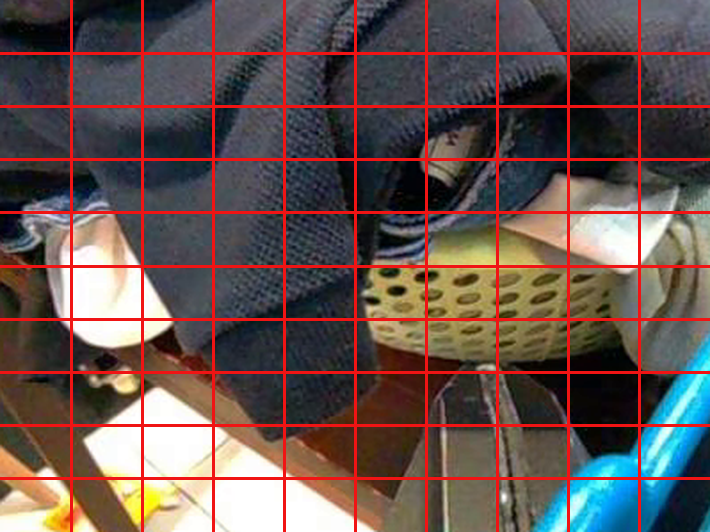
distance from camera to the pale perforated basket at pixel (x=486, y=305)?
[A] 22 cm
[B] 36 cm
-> A
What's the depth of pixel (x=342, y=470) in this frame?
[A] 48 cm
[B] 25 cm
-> B
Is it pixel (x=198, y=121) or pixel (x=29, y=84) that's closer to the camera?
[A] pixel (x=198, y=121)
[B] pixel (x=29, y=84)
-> A
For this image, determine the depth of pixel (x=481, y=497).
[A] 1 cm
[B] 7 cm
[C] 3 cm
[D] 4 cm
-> B
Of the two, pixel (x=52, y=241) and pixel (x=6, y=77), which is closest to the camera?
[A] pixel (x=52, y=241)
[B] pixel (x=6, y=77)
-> B
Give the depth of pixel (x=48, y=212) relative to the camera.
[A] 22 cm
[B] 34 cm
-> A
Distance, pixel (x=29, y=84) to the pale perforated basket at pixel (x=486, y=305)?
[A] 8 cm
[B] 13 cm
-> B
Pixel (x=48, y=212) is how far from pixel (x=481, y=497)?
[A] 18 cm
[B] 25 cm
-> A
